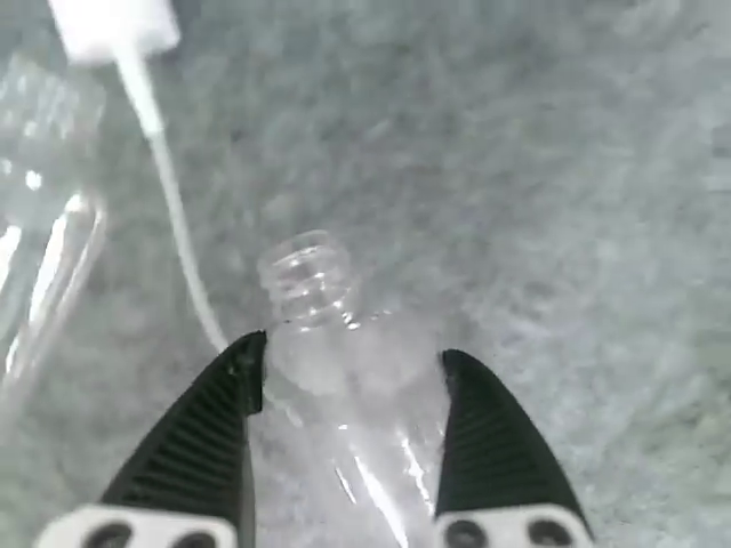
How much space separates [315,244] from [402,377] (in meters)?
0.05

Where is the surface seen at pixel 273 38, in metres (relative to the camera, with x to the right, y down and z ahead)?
(-0.025, -0.058, 0.127)

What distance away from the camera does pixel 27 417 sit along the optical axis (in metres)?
0.16

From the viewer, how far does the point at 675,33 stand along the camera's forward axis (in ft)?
0.42

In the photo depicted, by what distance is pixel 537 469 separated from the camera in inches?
3.51

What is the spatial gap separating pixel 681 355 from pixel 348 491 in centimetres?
11.3

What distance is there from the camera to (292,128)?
13.4 cm

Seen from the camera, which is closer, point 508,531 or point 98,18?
point 508,531

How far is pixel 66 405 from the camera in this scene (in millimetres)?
158

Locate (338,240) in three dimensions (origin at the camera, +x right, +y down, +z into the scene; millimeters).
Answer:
(-10, -10, 143)

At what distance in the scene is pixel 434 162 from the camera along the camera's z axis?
0.14m

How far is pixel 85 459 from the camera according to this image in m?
0.16

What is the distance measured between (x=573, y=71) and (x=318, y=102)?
0.07 meters

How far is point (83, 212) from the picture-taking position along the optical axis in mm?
138

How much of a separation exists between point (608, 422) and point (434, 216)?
0.09 m

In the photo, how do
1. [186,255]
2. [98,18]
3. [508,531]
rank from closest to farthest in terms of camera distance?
1. [508,531]
2. [98,18]
3. [186,255]

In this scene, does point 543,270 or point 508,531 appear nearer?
point 508,531
